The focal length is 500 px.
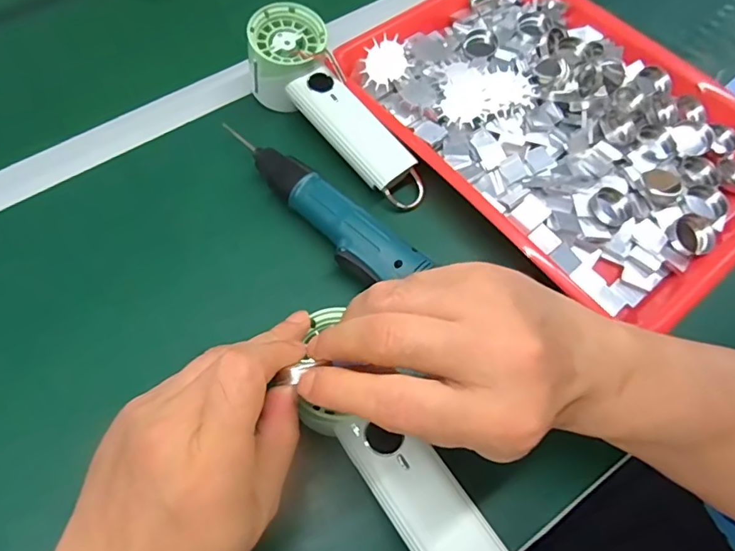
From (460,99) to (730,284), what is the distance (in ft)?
1.028

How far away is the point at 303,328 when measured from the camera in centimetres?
27.2

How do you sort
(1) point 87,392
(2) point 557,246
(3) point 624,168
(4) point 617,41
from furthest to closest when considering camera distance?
1. (4) point 617,41
2. (3) point 624,168
3. (2) point 557,246
4. (1) point 87,392

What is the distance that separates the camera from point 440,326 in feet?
0.656

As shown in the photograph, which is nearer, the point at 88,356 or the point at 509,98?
the point at 88,356

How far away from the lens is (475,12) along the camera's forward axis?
0.486m

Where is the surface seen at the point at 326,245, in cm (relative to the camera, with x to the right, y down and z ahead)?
(-3.2, -2.3, 37.1)

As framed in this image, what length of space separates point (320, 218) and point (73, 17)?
3.610ft

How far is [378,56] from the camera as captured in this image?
413 mm

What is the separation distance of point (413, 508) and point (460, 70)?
0.338 m

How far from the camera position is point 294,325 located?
0.271 metres

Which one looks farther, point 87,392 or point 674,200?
point 674,200

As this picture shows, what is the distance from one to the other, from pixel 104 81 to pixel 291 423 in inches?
48.96

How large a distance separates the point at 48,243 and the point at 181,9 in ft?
4.211

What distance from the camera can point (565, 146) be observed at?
41.4cm

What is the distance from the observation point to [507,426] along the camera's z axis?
0.195m

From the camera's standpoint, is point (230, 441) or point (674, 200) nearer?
point (230, 441)

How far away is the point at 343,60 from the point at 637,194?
0.851ft

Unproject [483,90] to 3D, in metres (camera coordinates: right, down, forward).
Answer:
(0.091, -0.149, 0.406)

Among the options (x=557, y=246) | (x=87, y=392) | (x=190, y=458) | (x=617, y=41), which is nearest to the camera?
(x=190, y=458)

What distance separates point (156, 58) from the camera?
4.300 ft

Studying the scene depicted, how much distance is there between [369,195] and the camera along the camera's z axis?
40.1 centimetres

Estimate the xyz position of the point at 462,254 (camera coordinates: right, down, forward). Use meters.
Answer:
(0.072, -0.017, 0.397)
